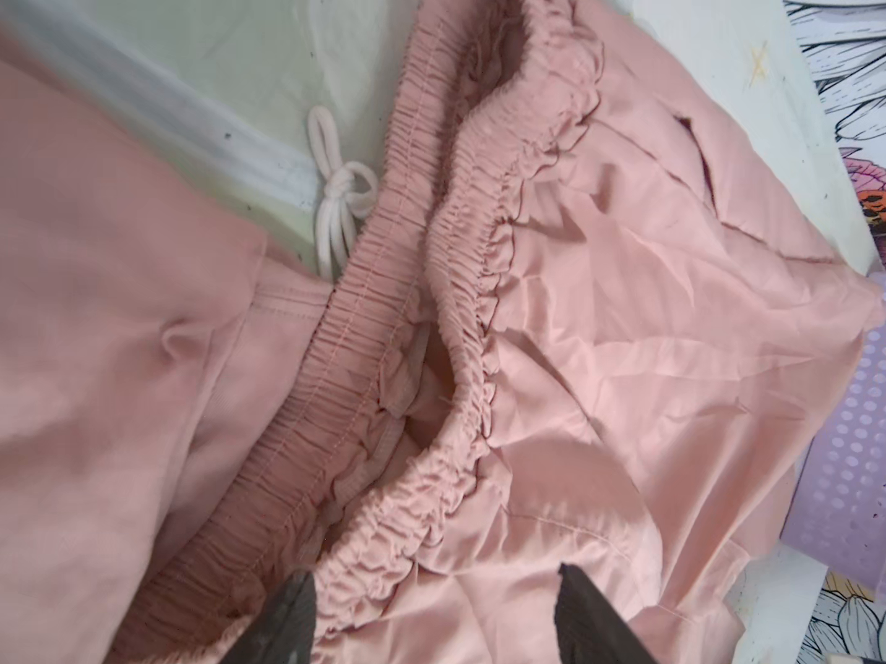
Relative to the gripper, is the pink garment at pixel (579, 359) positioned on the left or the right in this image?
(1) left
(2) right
(2) right
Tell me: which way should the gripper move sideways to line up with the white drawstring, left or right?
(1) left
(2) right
(1) left
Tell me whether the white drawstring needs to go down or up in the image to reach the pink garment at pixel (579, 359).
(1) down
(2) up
(1) down
